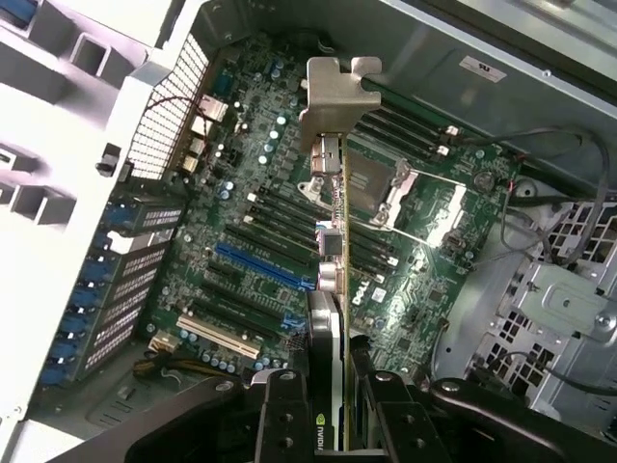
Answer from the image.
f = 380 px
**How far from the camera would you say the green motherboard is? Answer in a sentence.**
The depth of the green motherboard is 374mm.

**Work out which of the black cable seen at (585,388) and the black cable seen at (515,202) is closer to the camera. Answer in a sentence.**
Comparing the black cable seen at (585,388) and the black cable seen at (515,202), the smaller distance from the camera belongs to the black cable seen at (585,388).

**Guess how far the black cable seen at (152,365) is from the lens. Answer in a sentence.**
The black cable seen at (152,365) sits 322mm from the camera.

